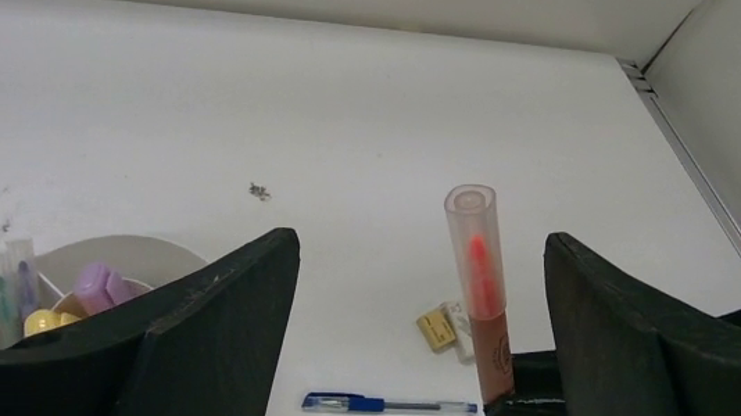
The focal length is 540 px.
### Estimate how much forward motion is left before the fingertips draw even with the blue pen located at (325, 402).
5.0 centimeters

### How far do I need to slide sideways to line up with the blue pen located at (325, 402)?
left: 8.3 centimeters

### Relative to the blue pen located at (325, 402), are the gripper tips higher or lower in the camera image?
higher

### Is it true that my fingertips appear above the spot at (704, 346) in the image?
yes

